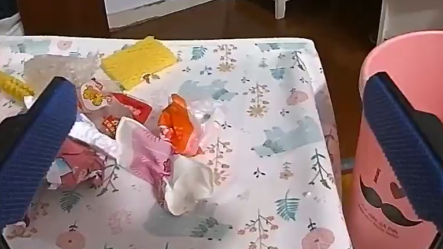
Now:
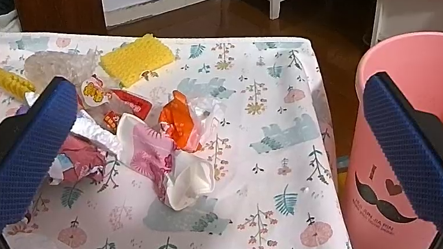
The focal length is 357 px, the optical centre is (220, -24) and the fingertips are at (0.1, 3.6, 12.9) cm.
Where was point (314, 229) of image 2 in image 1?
[316, 235]
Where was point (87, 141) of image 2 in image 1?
[85, 146]
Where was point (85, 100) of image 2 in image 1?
[85, 103]
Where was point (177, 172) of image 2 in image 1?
[175, 177]
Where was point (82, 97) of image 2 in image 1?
[81, 101]
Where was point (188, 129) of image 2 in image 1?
[188, 133]
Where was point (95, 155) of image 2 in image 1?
[94, 159]
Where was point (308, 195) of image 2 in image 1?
[310, 200]
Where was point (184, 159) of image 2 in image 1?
[183, 164]
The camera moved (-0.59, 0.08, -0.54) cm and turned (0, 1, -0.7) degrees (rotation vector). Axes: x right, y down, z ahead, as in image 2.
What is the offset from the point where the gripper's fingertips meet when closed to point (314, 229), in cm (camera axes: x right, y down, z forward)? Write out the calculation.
Match in image 1: (316, 235)
Lens distortion: too large to triangulate
Estimated depth: about 19.6 cm
Right of the camera: about 6.6 cm
Down from the camera: about 17.7 cm
Offset = (right, down, depth) - fingertips = (6.6, 17.7, 19.6) - (0.1, 3.6, 12.9) = (6.5, 14.1, 6.7) cm
Between the fingers? no
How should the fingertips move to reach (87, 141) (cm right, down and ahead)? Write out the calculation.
Match in image 1: (85, 146)
Lens distortion: too large to triangulate
Estimated depth: about 25.2 cm
Right of the camera: about -10.8 cm
Down from the camera: about 13.4 cm
Offset = (right, down, depth) - fingertips = (-10.8, 13.4, 25.2) - (0.1, 3.6, 12.9) = (-10.9, 9.8, 12.3) cm
Between the fingers? no
